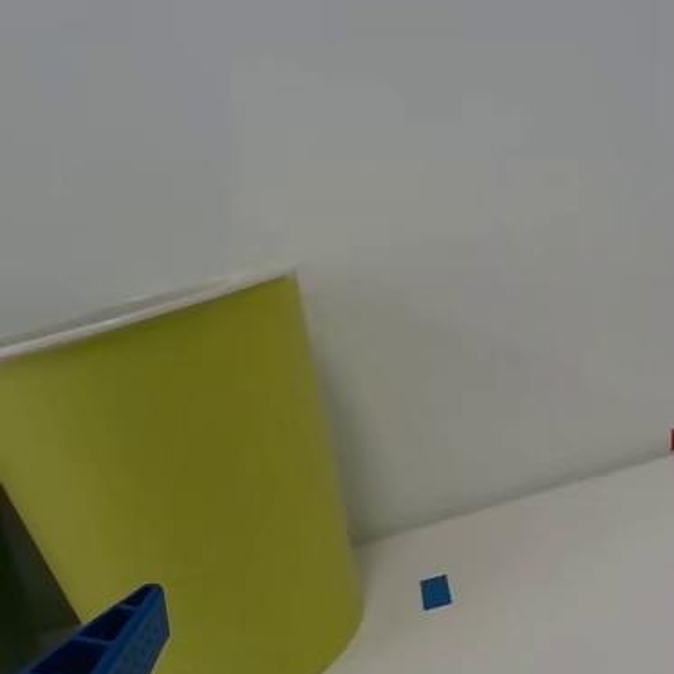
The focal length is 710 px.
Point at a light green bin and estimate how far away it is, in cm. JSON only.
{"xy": [181, 517], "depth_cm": 35.4}
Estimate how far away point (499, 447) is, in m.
0.57
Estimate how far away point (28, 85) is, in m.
0.45
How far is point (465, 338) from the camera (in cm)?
53.6
